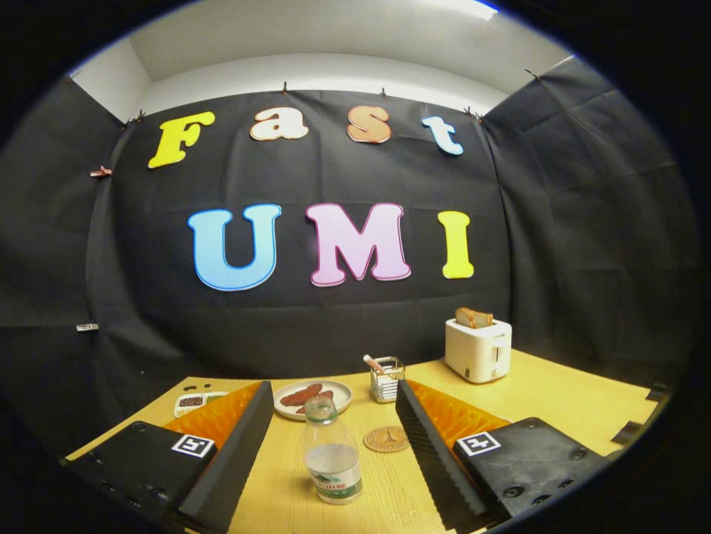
**Please estimate how far the white toaster at column 478, row 348 lies from the small dish at column 195, row 400. Answer in cm. Answer in JSON.**
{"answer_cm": 70.9}

**Determine whether the spot at column 231, row 251 is positioned at a distance of less than 160cm from the camera. Answer in JSON.**
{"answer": true}

**Tell me the distance from the camera to the small dish at column 195, row 400. Answer in cm. Answer in JSON.**
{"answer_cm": 44.9}

**Where along the depth axis is the white toaster at column 478, row 348, counting from the camera? Answer in cm. Answer in JSON.**
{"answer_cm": 52.1}

**Find the distance between the spot at column 414, row 122 and the round brown coaster at column 386, row 440. Answer in cm. Answer in JSON.**
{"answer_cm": 131.6}

**How far away from the viewer does the round brown coaster at column 386, row 440 sit? Answer in cm. Answer in JSON.**
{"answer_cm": 34.1}

